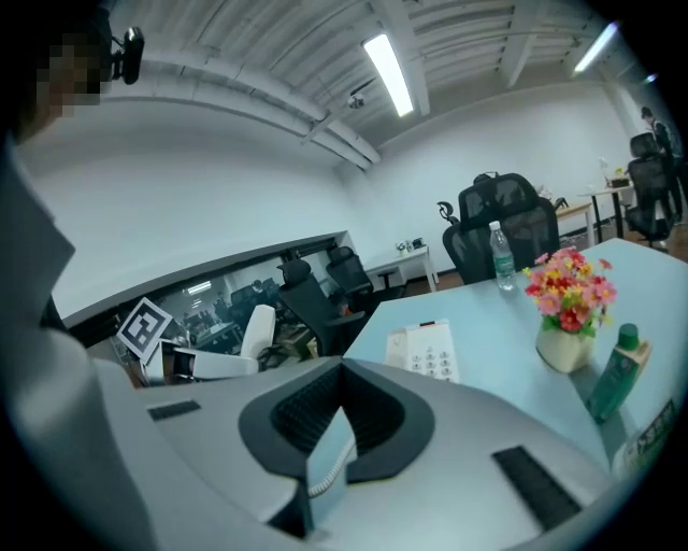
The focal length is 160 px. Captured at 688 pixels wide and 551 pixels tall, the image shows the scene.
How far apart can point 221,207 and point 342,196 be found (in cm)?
208.2

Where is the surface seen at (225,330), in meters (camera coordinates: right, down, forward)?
(-1.122, 0.528, 1.298)

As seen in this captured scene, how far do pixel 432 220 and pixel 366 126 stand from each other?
2.023 metres

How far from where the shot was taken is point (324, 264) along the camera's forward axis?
2484 millimetres

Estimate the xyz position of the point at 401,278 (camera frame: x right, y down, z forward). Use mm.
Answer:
(1066, 57, 2906)

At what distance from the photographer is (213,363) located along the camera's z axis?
138mm

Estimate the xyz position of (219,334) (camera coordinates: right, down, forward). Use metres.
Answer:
(-1.153, 0.549, 1.252)

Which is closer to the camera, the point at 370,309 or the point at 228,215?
the point at 228,215

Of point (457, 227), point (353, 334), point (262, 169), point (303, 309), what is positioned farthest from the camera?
point (262, 169)

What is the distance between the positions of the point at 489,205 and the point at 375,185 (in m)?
2.701

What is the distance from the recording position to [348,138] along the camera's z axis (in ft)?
5.889

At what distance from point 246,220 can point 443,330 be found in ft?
5.107

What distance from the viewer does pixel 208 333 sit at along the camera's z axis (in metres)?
1.165

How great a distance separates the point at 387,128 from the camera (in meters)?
2.296

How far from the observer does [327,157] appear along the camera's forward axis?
8.263 ft

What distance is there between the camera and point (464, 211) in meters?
0.539

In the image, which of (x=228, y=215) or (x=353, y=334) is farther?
(x=228, y=215)

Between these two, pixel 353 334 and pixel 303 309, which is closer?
pixel 353 334

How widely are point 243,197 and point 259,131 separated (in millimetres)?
997

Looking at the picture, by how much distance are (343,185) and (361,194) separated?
16.11 inches

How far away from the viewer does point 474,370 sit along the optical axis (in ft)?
0.810

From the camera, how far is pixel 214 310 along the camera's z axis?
4.090 ft

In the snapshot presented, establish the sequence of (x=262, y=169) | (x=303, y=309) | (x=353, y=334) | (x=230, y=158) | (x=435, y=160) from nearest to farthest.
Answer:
(x=353, y=334) < (x=303, y=309) < (x=230, y=158) < (x=262, y=169) < (x=435, y=160)
